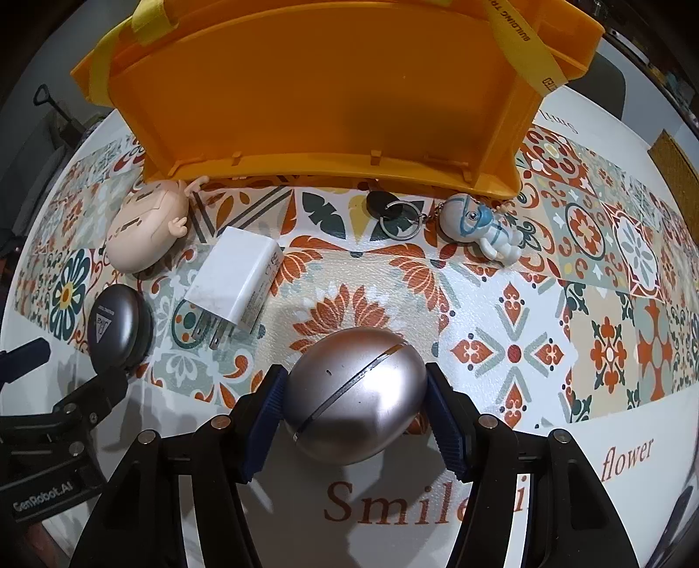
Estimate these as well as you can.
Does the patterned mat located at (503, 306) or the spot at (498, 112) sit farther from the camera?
the patterned mat located at (503, 306)
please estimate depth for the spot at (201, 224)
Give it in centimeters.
roughly 15.8cm
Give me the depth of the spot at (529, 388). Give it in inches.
roughly 4.7in
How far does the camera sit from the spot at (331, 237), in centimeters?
roughly 15.1cm
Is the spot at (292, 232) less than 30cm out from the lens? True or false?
true
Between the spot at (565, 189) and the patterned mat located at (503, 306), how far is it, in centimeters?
roughly 14.8cm
